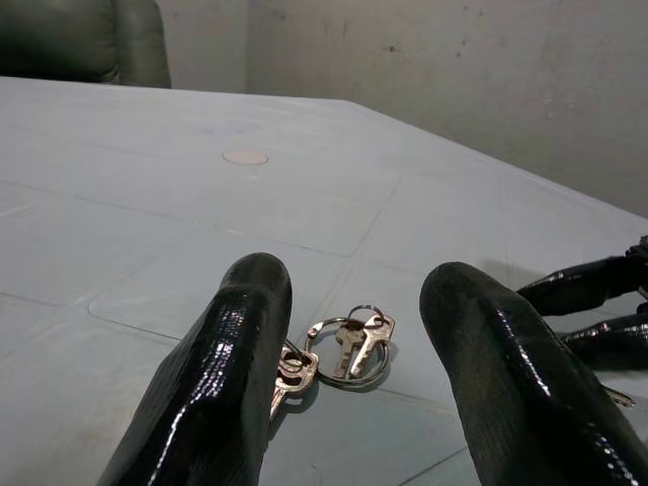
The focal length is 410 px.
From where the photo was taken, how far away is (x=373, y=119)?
31.27 inches

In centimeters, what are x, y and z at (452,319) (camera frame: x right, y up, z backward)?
(2.6, -1.7, -8.8)

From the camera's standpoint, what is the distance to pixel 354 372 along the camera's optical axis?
186mm

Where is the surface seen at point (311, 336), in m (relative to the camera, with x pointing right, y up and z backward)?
(-0.010, -0.048, -0.202)

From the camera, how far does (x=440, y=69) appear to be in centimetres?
87.3

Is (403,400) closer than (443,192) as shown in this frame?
Yes

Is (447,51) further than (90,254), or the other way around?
(447,51)

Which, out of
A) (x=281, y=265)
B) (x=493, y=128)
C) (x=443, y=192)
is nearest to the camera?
(x=281, y=265)

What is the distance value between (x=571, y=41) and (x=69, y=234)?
75.0cm

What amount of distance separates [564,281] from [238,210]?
9.18 inches

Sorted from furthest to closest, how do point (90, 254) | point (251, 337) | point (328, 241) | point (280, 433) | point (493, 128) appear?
1. point (493, 128)
2. point (328, 241)
3. point (90, 254)
4. point (280, 433)
5. point (251, 337)

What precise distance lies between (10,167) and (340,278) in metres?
0.29

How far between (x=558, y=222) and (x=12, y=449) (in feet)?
1.43

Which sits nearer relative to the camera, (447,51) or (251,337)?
(251,337)

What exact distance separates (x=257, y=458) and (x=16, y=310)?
0.18 m

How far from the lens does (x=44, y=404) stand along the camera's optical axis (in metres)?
0.15

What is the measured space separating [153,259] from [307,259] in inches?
3.78

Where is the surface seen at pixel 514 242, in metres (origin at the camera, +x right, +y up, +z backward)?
(0.157, -0.003, -0.349)

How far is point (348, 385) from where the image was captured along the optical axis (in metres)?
0.18

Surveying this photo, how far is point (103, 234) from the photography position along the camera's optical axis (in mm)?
265

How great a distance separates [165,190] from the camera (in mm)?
340

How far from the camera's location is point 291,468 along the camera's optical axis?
0.14m

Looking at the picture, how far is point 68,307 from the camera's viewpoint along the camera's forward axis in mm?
199
